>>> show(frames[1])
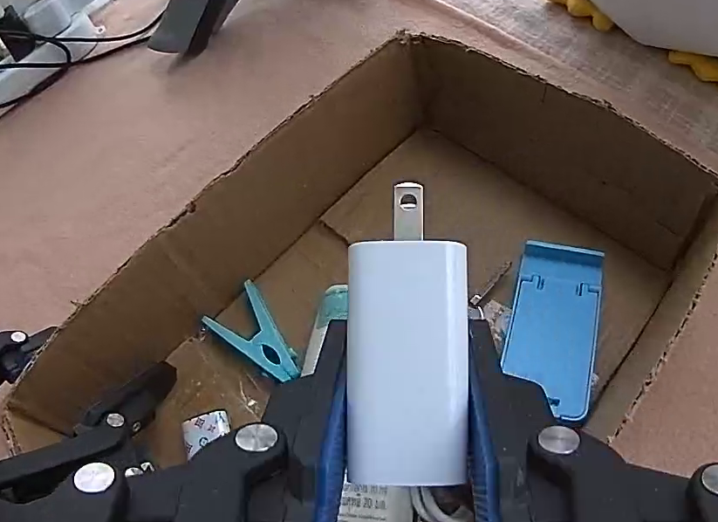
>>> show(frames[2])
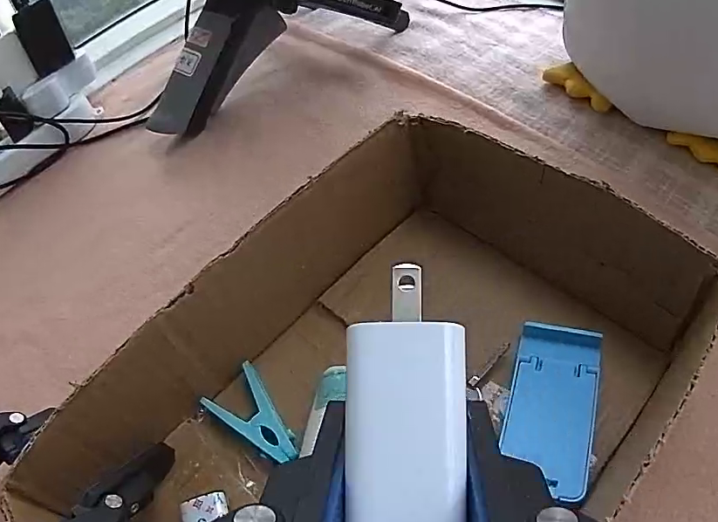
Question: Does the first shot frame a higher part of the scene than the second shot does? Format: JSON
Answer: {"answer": "no"}

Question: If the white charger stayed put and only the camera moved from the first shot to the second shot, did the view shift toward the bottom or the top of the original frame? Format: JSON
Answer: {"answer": "the top"}

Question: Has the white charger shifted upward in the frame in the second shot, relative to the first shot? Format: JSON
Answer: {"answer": "no"}

